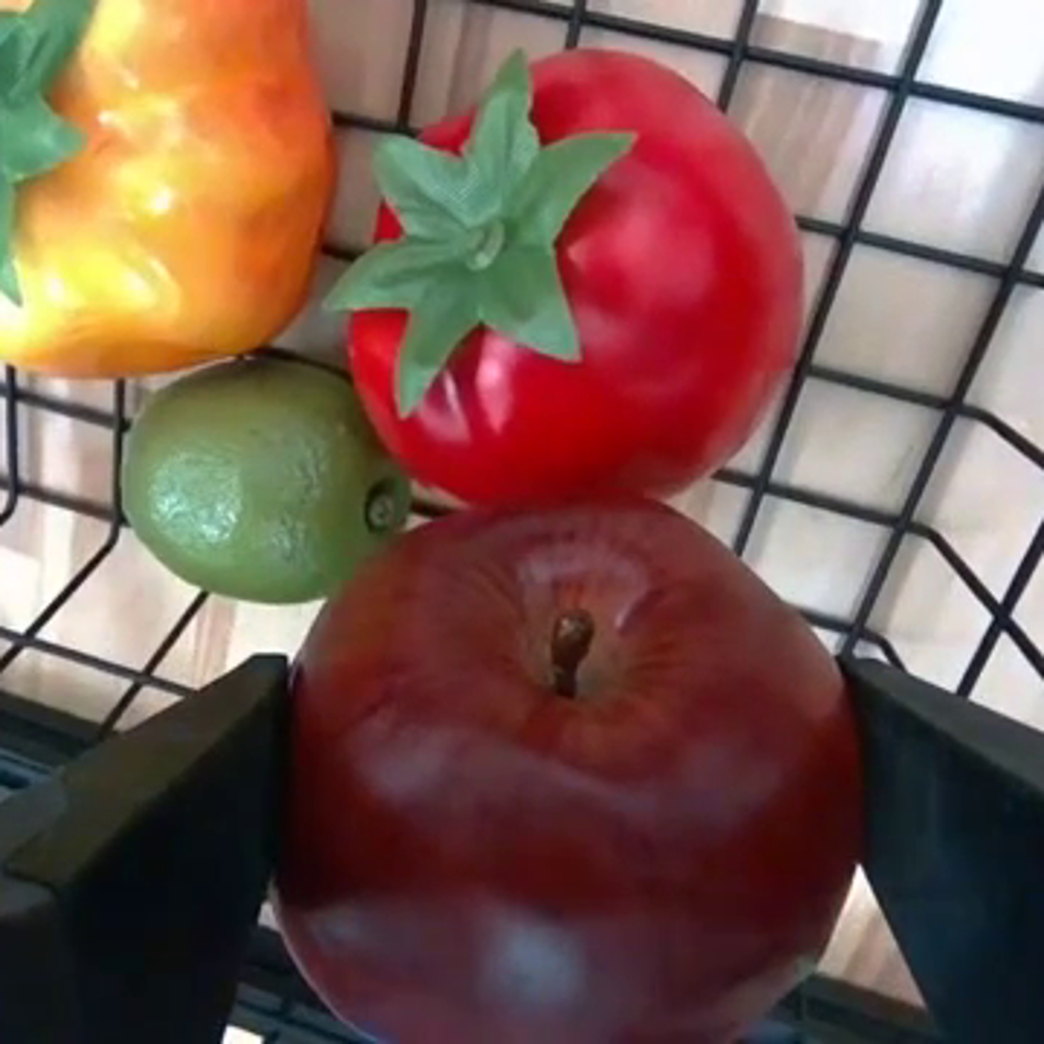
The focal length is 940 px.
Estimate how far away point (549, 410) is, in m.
0.13
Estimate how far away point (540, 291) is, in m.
0.12
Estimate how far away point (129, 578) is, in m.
0.24
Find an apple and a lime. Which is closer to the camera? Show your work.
Apple: at (575, 825), depth ≈ 8.1 cm
Lime: at (268, 491), depth ≈ 16.5 cm
Compare the depths: 8.1 < 16.5
Closer to the camera: apple
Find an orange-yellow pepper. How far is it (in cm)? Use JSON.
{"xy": [163, 221], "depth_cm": 13.3}
